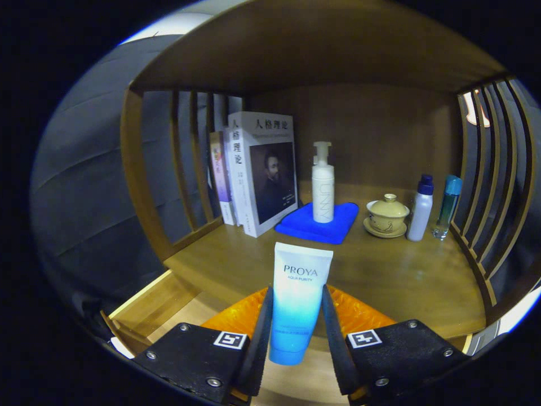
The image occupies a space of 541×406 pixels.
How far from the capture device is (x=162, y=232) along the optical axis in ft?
0.969

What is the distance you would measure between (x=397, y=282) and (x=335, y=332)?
0.586 feet

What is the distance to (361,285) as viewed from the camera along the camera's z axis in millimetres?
193

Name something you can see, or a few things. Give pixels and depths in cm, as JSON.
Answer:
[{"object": "folded cloth", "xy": [318, 228], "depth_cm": 32.2}, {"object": "countertop", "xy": [408, 276], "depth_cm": 18.1}, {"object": "lidded cup", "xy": [387, 214], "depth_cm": 26.2}, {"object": "tube", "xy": [297, 299], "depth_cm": 11.9}]

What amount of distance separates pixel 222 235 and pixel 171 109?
0.312 m

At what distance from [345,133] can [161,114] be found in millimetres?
386

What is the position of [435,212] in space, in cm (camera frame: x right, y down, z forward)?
(36.9, 2.1, 29.4)

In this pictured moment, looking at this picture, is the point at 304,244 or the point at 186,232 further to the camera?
the point at 186,232

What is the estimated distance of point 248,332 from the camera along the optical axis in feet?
0.241

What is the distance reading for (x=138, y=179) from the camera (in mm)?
246

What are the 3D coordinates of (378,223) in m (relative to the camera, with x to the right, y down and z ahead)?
(0.186, 0.039, 0.279)

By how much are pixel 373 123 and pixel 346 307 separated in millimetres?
397

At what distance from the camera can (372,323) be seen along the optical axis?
0.218ft

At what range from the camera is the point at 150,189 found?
0.278 m

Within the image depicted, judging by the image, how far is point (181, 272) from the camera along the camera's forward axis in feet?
0.858

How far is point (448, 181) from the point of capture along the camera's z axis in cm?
20.8

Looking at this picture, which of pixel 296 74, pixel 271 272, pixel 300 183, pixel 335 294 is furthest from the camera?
pixel 300 183
